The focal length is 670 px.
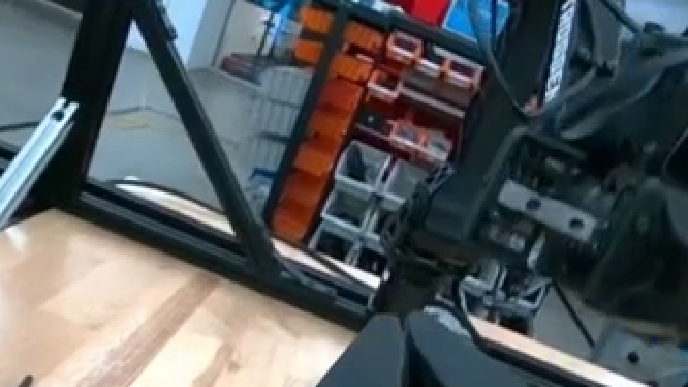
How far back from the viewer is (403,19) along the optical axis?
2.404 m

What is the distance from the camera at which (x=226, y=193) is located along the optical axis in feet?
2.092

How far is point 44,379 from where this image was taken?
404 mm

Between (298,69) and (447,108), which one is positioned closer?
(447,108)

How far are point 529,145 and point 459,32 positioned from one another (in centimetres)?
210.3

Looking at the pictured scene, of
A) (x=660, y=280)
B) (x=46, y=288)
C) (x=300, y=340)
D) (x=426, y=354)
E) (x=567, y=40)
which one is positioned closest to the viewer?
(x=426, y=354)

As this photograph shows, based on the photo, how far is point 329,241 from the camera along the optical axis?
92.28 inches

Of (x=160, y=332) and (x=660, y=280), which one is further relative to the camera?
(x=160, y=332)

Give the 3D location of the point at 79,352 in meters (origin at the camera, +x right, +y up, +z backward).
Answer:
(-0.179, -0.108, -0.444)

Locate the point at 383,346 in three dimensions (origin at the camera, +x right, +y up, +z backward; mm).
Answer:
(5, -20, -89)

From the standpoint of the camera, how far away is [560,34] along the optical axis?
0.477m

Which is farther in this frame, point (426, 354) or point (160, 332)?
point (160, 332)

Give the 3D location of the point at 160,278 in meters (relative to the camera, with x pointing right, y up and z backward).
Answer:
(-0.164, -0.076, -0.593)

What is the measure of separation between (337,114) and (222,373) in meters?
2.071

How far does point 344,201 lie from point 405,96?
0.431 meters

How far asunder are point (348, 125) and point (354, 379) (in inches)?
94.72

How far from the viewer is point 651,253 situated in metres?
0.264

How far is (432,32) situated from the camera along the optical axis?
7.635 ft

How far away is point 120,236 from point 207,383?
0.235 m

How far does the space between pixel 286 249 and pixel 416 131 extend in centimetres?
164.2

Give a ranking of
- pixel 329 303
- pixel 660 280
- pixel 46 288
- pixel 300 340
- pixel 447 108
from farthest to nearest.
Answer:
1. pixel 447 108
2. pixel 329 303
3. pixel 300 340
4. pixel 46 288
5. pixel 660 280

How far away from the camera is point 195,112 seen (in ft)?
2.061

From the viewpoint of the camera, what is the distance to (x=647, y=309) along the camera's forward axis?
0.841 ft
